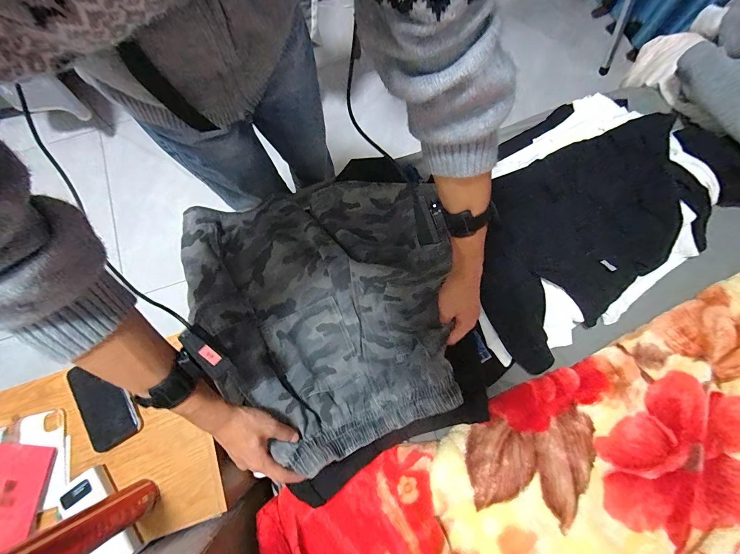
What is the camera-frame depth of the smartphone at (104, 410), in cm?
54.6
